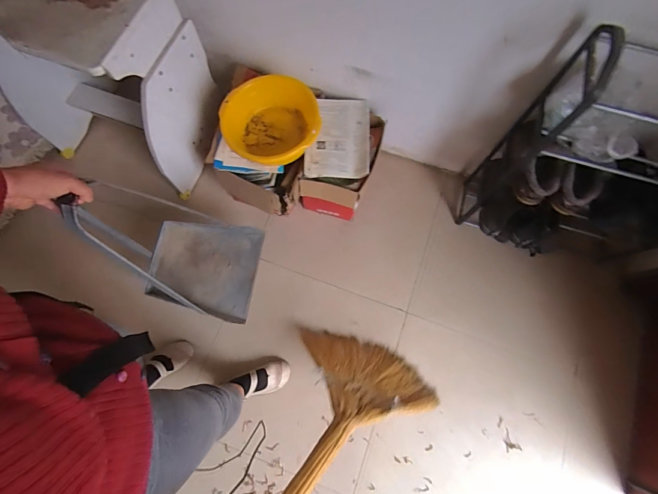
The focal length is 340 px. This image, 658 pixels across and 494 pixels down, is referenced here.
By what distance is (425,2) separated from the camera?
81.9cm

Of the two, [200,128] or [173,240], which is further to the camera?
[200,128]

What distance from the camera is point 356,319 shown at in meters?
1.213

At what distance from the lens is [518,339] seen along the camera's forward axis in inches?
46.41

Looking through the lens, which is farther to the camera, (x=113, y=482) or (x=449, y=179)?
(x=449, y=179)

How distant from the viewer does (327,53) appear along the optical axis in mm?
1097

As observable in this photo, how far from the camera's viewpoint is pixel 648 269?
3.809ft

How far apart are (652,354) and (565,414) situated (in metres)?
0.349

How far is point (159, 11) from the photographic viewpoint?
0.845m

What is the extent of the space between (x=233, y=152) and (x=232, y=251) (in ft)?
1.062

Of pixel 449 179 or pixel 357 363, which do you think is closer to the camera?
pixel 357 363

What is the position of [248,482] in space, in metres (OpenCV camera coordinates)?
(-0.258, 0.754, 1.076)

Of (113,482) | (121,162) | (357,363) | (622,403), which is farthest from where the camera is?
(121,162)

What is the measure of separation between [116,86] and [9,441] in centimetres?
142.6

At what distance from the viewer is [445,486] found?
3.521 ft

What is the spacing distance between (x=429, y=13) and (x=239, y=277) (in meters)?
0.917

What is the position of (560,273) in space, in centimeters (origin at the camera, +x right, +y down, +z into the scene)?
(96.5, 10.9, 140.4)

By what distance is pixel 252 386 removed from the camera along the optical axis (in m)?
1.096

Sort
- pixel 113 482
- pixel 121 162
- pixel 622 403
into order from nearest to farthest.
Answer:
pixel 113 482
pixel 622 403
pixel 121 162

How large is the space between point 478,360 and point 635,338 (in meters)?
0.568

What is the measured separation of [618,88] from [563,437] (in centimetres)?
107.8

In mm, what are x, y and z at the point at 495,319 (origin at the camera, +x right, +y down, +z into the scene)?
(594, 258, 1200)

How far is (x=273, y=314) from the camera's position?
125.3 cm
